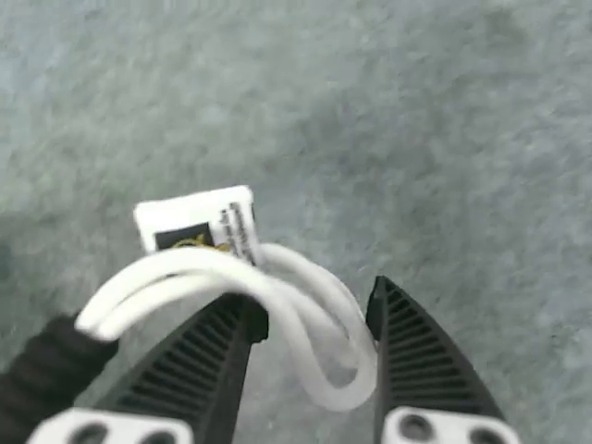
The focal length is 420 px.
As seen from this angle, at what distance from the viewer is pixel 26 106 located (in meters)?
0.293

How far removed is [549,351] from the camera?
0.218m

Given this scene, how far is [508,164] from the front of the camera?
240 millimetres

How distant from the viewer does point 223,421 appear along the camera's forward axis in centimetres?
9.2

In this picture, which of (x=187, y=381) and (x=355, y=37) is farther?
(x=355, y=37)

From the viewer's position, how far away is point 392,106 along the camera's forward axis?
253mm

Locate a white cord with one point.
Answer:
(278, 296)

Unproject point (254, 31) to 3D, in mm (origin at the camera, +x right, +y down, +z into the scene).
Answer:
(-33, -126, 277)

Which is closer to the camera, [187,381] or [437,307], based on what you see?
[187,381]

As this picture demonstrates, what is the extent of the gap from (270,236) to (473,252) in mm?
114

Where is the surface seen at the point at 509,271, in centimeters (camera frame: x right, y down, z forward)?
(11.1, 2.7, 22.8)

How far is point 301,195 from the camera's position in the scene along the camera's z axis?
0.812 feet

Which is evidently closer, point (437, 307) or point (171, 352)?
point (171, 352)

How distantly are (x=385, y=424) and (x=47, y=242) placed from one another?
0.842 ft

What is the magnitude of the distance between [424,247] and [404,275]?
19 mm

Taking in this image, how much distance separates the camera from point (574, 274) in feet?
0.739

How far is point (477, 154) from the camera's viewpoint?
0.796 ft

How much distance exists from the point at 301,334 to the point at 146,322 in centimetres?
15.7
